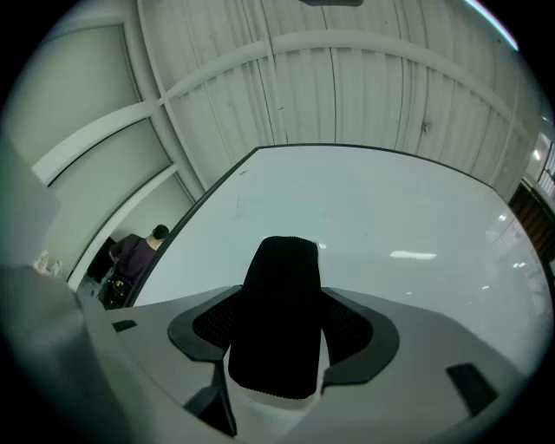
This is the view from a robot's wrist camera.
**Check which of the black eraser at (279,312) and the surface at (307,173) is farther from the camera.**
the surface at (307,173)

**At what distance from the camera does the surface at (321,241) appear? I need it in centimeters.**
14.0 centimeters

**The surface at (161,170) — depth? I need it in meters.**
1.463 meters

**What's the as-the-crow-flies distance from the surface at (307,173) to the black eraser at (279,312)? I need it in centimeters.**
24.0 centimeters

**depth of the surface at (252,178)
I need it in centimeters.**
27.1 centimeters

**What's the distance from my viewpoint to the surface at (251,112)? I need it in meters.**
1.169 meters

